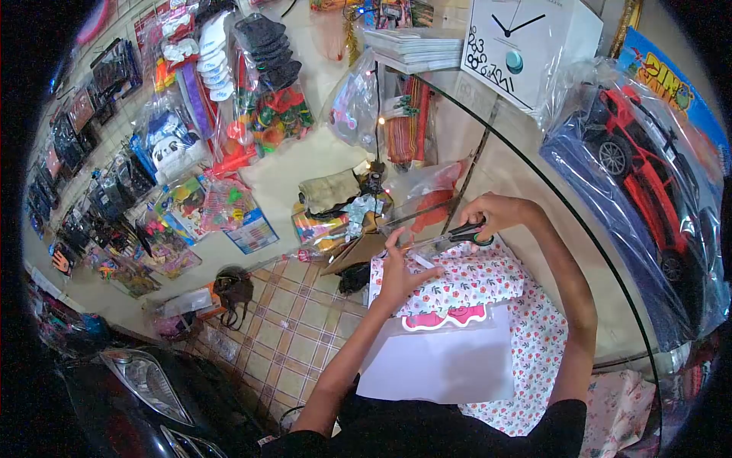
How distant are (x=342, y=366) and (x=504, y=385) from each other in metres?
0.361

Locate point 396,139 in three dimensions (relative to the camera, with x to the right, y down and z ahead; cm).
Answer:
(4.1, -24.3, 61.9)

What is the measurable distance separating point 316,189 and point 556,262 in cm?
105.7

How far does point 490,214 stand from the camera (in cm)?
34.3

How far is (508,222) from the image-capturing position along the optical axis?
1.056 feet

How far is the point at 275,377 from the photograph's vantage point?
1.135 m

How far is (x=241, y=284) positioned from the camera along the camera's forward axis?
54.27 inches

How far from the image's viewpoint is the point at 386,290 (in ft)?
1.324

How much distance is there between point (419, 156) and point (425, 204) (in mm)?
233

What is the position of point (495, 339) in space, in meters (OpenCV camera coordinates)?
(0.254, 0.250, 0.432)

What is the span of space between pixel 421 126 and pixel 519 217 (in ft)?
1.097

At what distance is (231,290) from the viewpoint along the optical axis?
1.339m

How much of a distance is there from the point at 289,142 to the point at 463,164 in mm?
639

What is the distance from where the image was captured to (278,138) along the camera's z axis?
0.719 metres

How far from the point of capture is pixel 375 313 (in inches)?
15.30

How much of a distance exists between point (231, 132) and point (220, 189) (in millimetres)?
374

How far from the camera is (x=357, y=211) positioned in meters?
1.097

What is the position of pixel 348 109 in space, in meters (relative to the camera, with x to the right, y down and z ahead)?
(-0.100, -0.358, 0.646)
